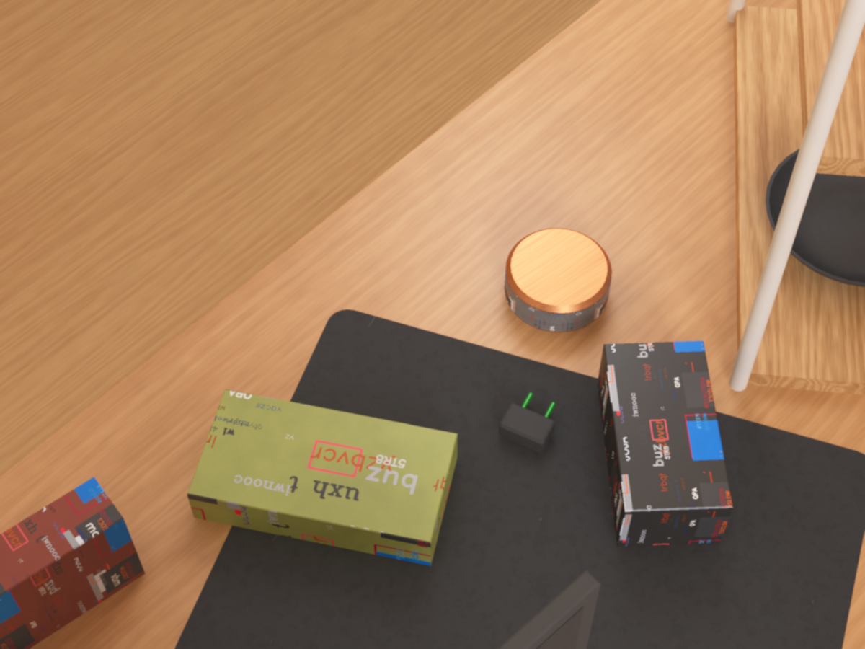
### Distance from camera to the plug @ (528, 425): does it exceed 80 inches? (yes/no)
No.

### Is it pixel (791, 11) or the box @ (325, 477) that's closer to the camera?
That's the box @ (325, 477).

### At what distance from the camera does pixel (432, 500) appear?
I'd say 40.6 inches.

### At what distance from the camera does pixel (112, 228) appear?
It's roughly 95.5 inches from the lens.

